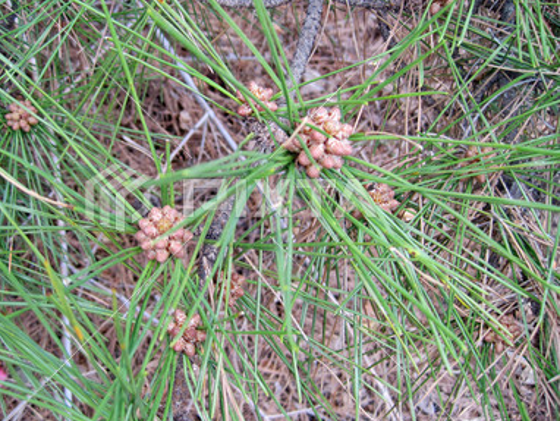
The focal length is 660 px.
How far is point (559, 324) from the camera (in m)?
0.473
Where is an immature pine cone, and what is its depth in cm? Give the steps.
Position in the image: (321, 141)
Endpoints: (307, 173), (336, 107)
Size in pixels = √((336 − 307)² + (173 − 107)²) = 72 px
Real size ≈ 3.8 cm
Depth = focal length × real size / size in pixels = 660 × 3.8 / 72 = 34.8 cm
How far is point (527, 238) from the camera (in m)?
0.467
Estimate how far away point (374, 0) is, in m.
0.496
